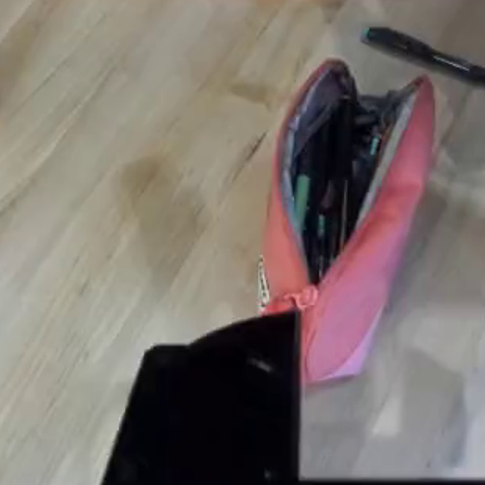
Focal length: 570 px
<question>depth from camera for the bag
(in centimeters) Format: JSON</question>
<answer>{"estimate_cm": 43.5}</answer>
<question>From end to end, how long is the bag? (in centimeters) Format: JSON</question>
<answer>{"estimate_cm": 22.4}</answer>
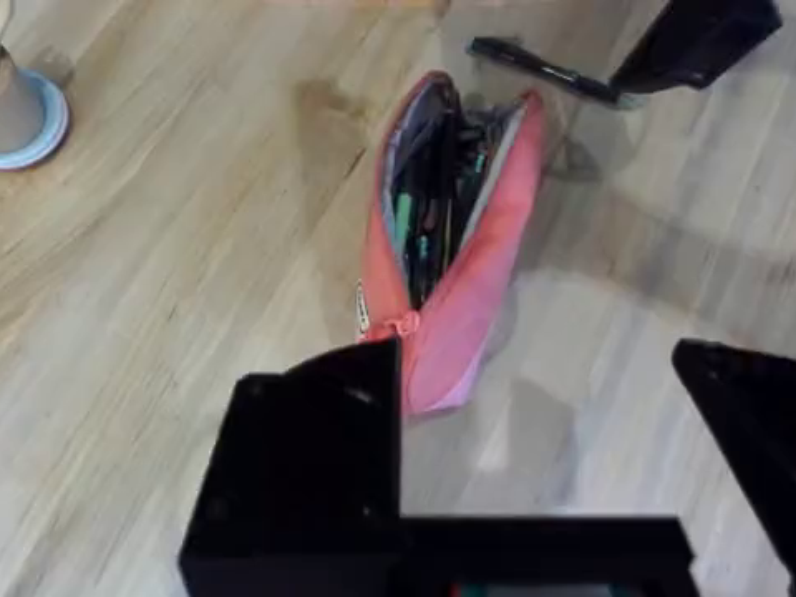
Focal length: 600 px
<question>depth from camera for the blue coaster
(in centimeters) Format: JSON</question>
<answer>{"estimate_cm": 43.0}</answer>
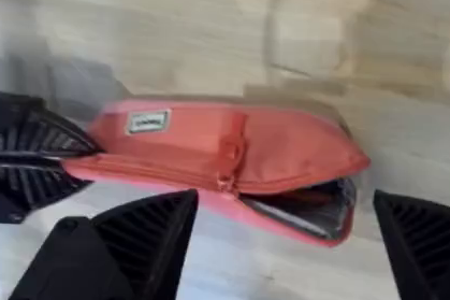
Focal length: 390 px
<question>depth from camera for the bag at (269,159)
(in centimeters) Format: JSON</question>
<answer>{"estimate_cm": 27.1}</answer>
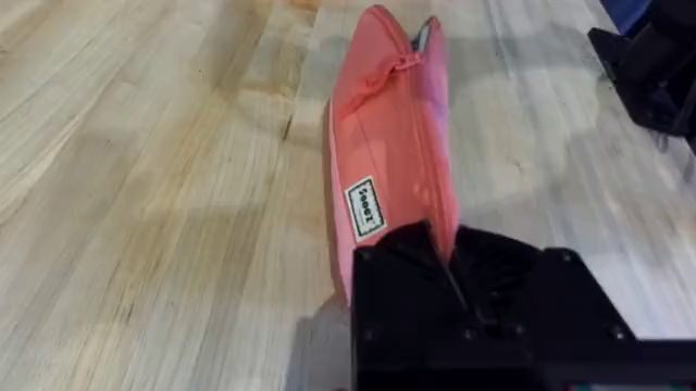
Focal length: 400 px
<question>depth from camera for the small white label at (361,194)
(in centimeters) Format: JSON</question>
<answer>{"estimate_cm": 23.6}</answer>
